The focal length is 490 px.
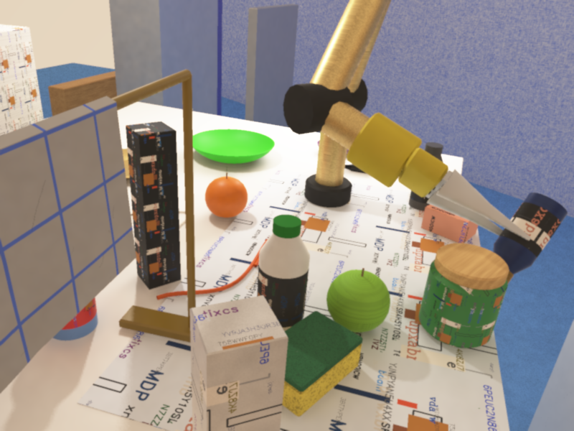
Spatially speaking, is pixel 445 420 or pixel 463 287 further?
pixel 463 287

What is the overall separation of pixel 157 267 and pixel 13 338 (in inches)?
14.29

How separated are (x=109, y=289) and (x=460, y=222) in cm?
52.4

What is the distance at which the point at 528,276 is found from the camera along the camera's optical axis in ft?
7.580

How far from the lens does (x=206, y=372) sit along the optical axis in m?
0.247

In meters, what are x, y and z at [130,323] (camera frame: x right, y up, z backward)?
(-0.172, -0.119, -0.538)

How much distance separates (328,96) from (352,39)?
0.289 ft

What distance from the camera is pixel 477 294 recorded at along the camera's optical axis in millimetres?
517

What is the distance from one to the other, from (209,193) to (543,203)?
46.8cm

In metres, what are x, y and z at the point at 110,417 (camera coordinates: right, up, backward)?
(-0.158, -0.181, -0.439)

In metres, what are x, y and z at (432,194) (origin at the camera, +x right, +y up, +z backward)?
(0.195, 0.028, -0.656)

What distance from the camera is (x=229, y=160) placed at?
98.4 centimetres

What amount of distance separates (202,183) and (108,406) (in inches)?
20.81

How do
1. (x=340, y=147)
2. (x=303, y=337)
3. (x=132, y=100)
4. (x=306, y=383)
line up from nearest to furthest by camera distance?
(x=132, y=100), (x=306, y=383), (x=303, y=337), (x=340, y=147)

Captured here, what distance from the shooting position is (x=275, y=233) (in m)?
0.509

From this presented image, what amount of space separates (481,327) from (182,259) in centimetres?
39.1

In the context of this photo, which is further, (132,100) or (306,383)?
(306,383)

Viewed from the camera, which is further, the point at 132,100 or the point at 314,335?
the point at 314,335

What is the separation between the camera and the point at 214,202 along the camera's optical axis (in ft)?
2.518

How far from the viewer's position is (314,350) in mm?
480

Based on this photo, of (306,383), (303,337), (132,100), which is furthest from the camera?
(303,337)

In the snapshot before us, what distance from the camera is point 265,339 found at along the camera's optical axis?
0.255 metres

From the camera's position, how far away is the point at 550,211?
58.2cm
